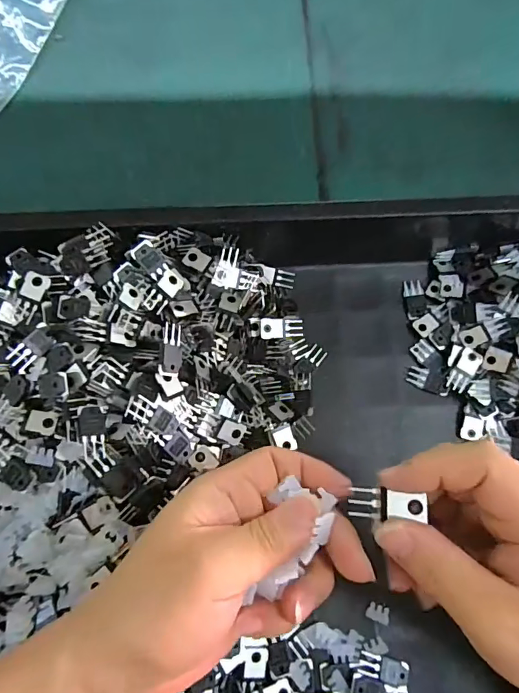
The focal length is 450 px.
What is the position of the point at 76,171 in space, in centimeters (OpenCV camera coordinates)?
(-16.8, -16.1, 41.4)

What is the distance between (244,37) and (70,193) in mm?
255

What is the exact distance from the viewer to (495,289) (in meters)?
0.352

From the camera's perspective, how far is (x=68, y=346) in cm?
29.4

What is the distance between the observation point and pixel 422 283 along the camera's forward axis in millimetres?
383

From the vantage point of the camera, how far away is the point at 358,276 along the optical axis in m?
0.386

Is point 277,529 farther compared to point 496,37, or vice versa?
point 496,37

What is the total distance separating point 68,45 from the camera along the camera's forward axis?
454 mm

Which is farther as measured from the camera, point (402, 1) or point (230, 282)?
point (402, 1)

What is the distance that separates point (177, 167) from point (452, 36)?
33.3 centimetres

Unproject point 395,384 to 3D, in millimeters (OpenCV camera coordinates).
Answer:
(110, 31, 364)

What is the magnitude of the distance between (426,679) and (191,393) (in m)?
0.250

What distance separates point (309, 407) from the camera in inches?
13.43

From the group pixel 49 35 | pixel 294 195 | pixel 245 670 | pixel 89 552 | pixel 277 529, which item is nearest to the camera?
pixel 277 529

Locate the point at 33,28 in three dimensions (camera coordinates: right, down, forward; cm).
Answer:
(-22.5, -31.7, 44.7)

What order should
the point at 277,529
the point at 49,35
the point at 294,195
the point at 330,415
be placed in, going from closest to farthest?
the point at 277,529, the point at 330,415, the point at 294,195, the point at 49,35

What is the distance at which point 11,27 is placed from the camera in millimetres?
444

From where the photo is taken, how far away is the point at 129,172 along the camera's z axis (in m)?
0.418

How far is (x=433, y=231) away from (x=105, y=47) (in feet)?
1.243

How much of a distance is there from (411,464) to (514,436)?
0.197m

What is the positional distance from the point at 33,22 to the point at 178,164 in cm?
21.4

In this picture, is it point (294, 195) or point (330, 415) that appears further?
point (294, 195)

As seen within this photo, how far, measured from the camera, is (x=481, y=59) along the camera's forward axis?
1.554 ft
